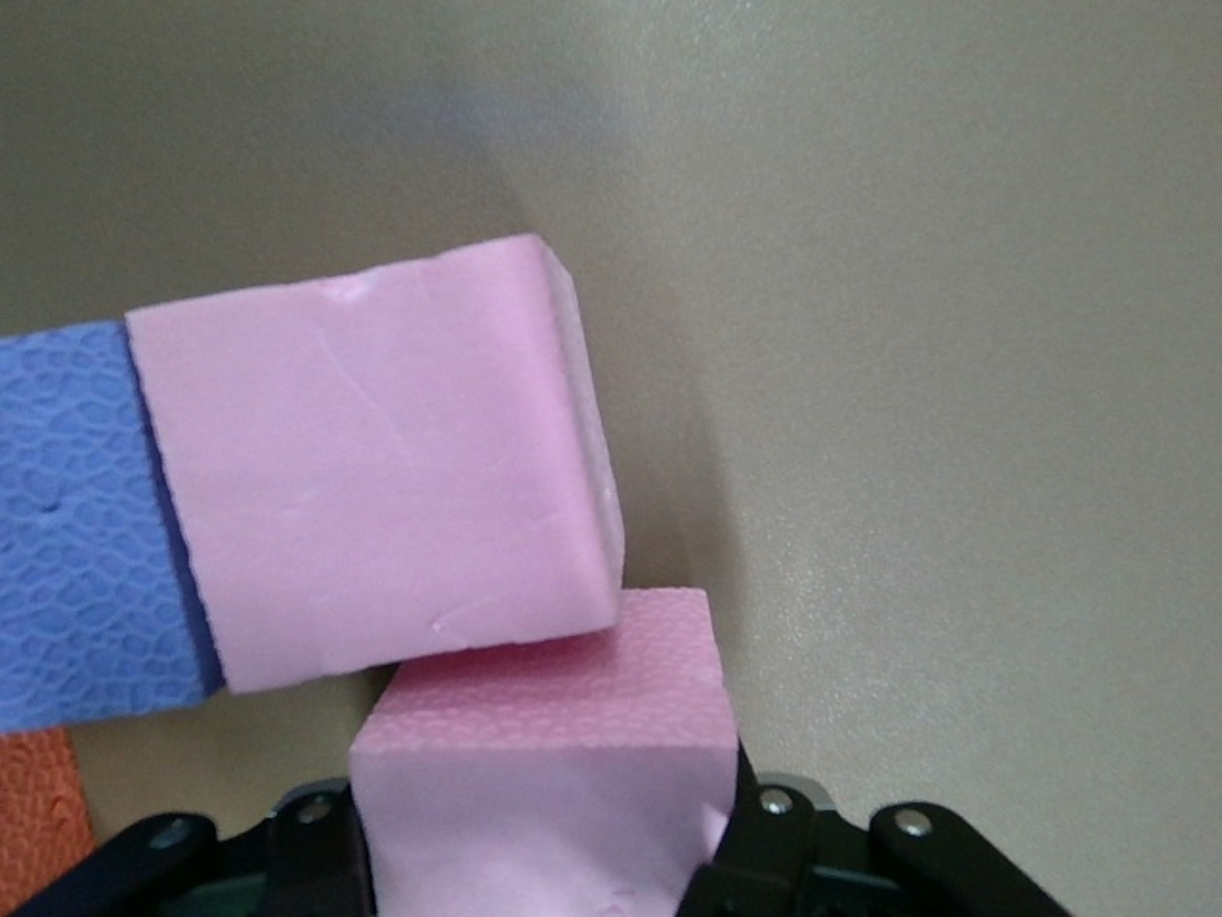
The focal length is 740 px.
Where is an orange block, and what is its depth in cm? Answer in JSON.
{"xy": [39, 812], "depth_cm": 16.3}
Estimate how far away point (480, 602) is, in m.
0.11
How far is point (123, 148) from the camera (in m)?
0.16
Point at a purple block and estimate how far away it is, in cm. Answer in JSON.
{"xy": [79, 526], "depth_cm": 10.8}
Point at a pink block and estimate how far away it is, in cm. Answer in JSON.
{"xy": [545, 795], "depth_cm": 11.1}
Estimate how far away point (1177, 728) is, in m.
0.17
